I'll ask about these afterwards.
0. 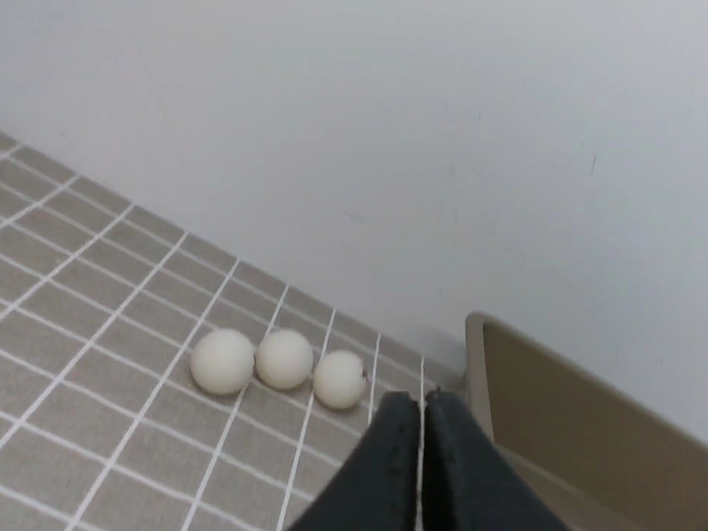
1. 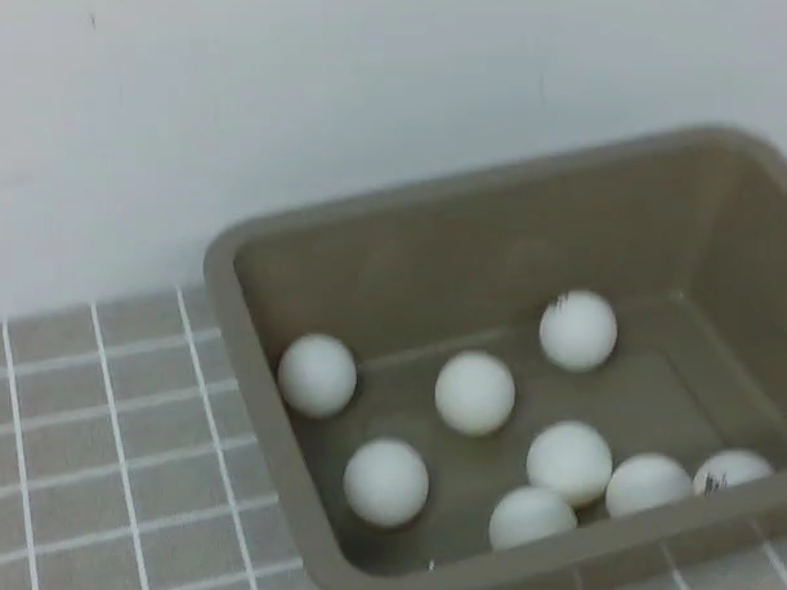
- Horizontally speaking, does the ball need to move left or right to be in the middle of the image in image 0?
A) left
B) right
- B
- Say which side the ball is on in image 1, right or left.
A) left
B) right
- B
